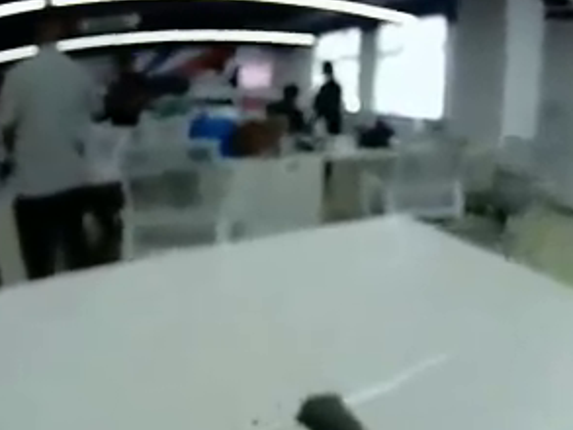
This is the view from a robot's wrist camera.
Taking 60 centimetres as the threshold, is pixel (235, 264) beyond it from the camera? Return a boolean.
Answer: True
Would pixel (550, 38) be more than 300 centimetres from the camera in this shot? Return a boolean.
Answer: True
Which of the two, pixel (476, 202) or pixel (261, 79), is further from the camera?
Answer: Pixel (261, 79)
I'm wondering how far pixel (476, 202) is from pixel (235, 264). A rough figure will do. Don't use digits.
Answer: Three hundred one centimetres
How far back from the lens is pixel (218, 137)? A rough figure will do. Don't use digits.
Answer: Two hundred thirty-nine centimetres
